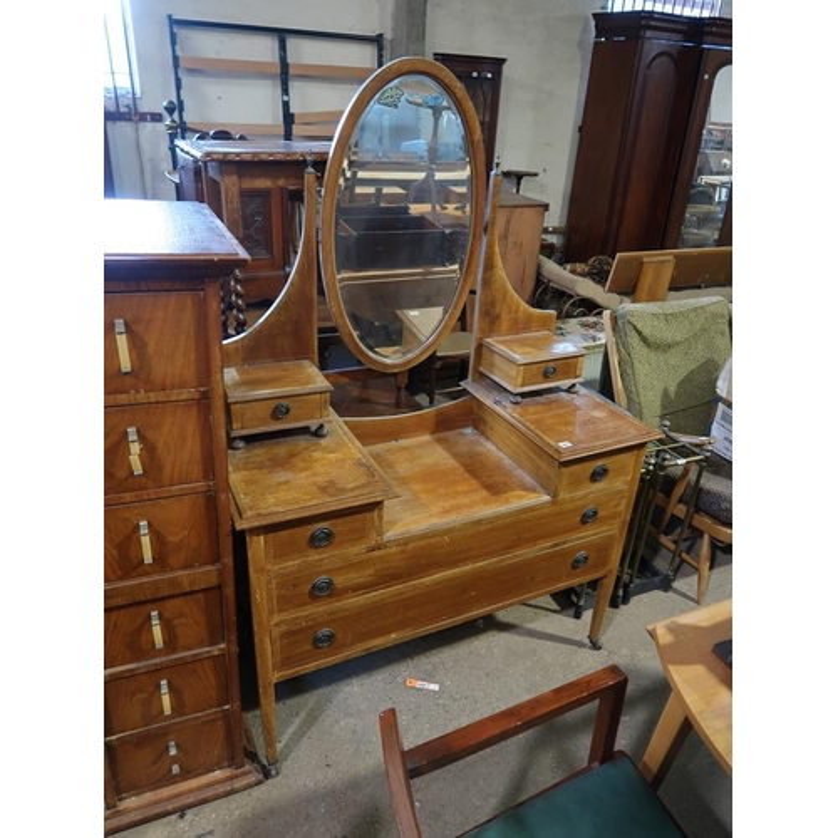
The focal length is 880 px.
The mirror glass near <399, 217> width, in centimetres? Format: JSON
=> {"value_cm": 35}
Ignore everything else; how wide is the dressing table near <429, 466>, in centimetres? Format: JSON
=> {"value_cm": 102}
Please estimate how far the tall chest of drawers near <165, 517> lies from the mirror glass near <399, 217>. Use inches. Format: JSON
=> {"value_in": 36}
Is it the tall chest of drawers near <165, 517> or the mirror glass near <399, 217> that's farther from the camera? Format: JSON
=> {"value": "mirror glass"}
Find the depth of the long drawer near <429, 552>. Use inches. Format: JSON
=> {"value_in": 80}
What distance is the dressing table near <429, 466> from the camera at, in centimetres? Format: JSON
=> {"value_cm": 224}
